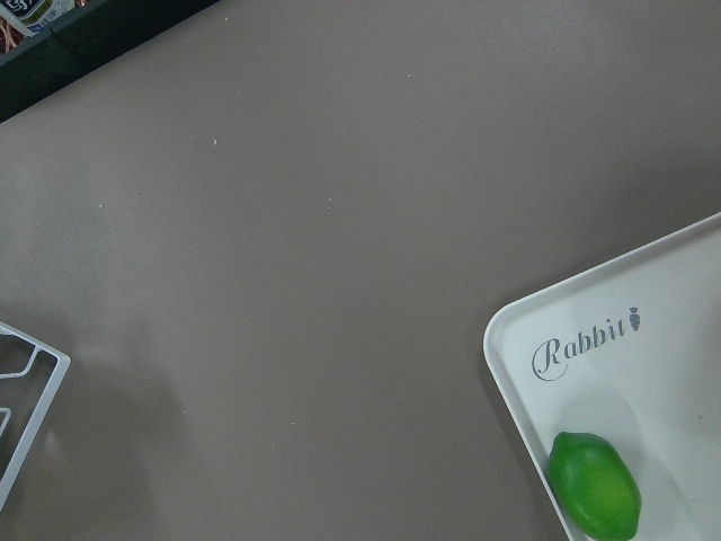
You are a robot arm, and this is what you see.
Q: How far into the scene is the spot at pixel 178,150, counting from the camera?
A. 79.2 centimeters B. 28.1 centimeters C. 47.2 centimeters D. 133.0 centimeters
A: C. 47.2 centimeters
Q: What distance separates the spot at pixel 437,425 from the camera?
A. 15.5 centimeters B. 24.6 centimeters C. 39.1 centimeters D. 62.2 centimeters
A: C. 39.1 centimeters
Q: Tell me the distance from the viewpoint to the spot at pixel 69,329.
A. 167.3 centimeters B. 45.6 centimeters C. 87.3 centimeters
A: B. 45.6 centimeters
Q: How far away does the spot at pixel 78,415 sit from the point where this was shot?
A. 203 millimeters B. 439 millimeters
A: B. 439 millimeters
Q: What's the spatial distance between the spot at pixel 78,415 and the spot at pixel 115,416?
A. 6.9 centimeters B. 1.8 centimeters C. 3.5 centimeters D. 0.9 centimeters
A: C. 3.5 centimeters
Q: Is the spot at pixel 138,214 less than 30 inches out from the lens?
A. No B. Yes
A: B. Yes
